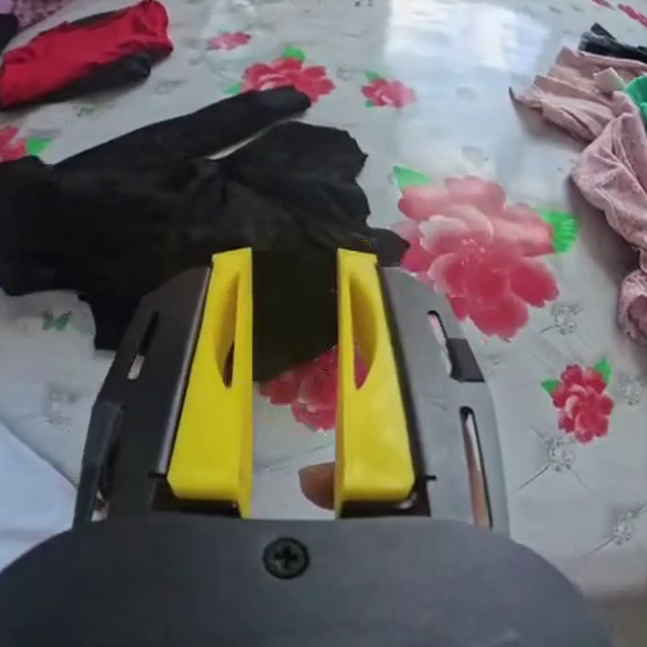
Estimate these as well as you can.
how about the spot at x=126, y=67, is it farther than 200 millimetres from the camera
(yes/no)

yes

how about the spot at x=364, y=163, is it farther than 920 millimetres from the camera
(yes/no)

no

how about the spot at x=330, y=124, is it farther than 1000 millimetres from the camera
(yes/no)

no

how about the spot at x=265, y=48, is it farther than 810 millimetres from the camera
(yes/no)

no

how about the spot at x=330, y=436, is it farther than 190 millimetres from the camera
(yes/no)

yes

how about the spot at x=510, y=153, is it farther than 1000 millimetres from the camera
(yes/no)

no

